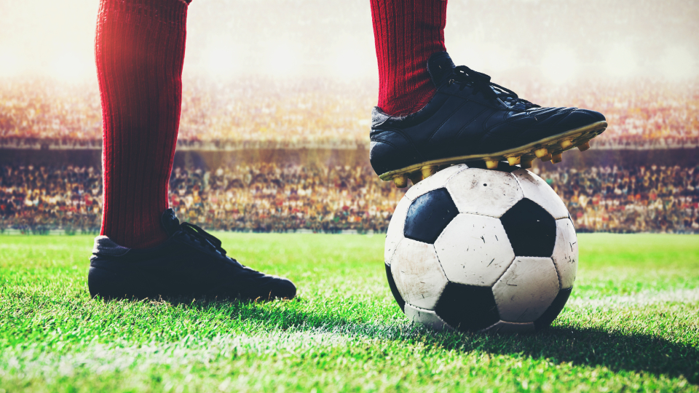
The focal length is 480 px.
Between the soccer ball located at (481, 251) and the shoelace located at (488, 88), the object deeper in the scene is the shoelace.
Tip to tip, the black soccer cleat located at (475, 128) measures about 28.3 cm.
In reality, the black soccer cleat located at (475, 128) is 11.0 cm wide.
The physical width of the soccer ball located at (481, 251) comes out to 21.5 cm.
